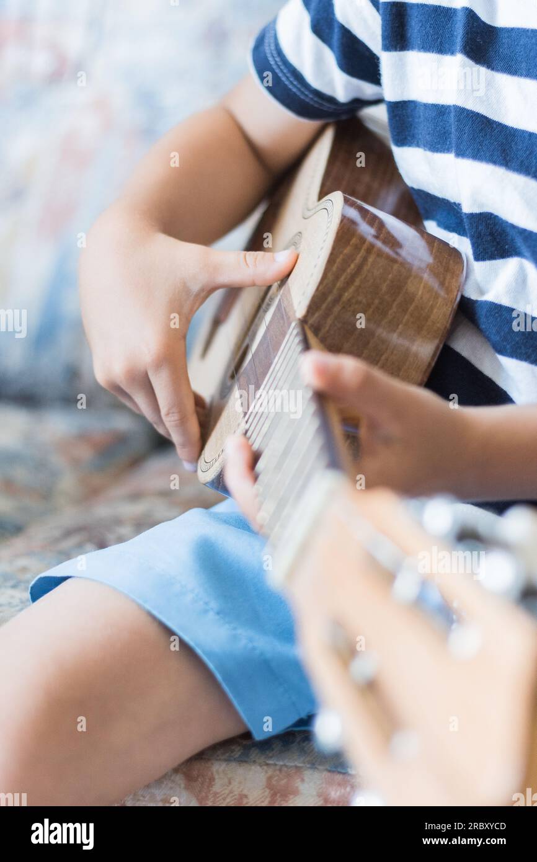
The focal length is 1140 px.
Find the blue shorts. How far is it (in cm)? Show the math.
Location: (211, 609)
Opposite edges: (131, 539), (315, 707)
Apparent size = sqrt((315 - 131)^2 + (707 - 539)^2) = 249 px
True size ≈ 15.0 cm
Depth = focal length * true size / apparent size = 1140 * 15.0 / 249 = 68.7 cm
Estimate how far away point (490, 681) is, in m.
0.45
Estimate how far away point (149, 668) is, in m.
0.66
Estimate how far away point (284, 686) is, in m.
0.68
